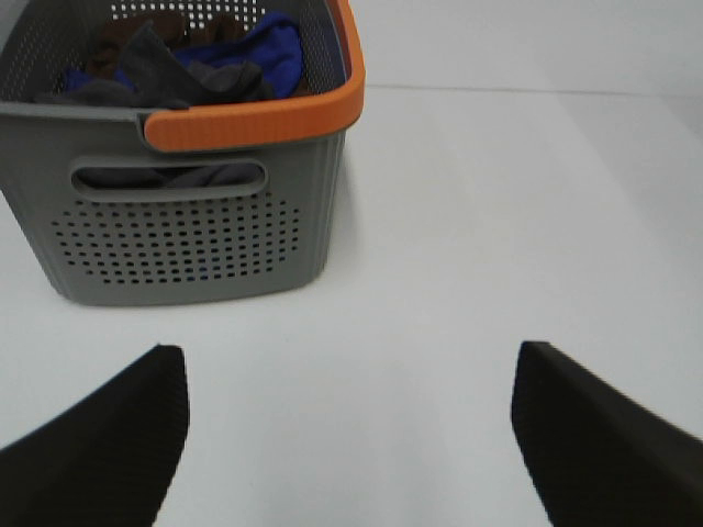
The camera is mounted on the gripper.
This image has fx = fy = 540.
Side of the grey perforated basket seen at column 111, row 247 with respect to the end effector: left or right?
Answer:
left
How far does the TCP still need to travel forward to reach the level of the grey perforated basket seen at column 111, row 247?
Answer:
26.6 cm
